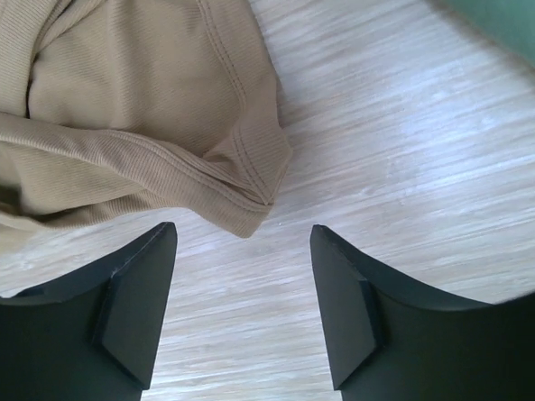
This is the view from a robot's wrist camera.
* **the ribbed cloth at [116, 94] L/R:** left
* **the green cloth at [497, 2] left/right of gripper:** right
